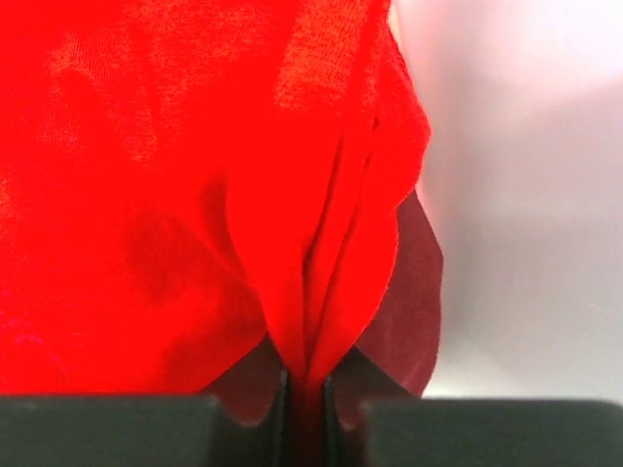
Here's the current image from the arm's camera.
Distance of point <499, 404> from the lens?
33mm
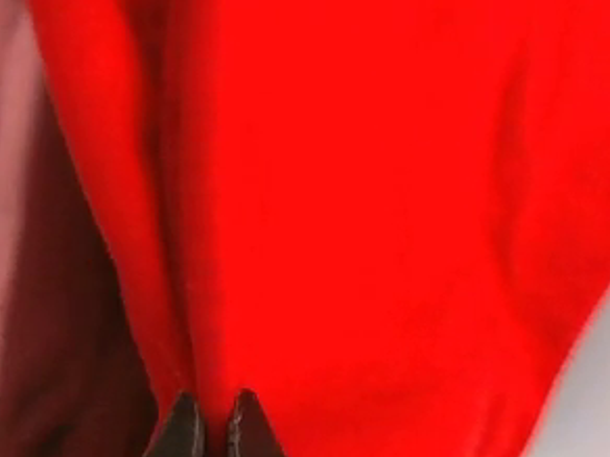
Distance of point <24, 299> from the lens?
184mm
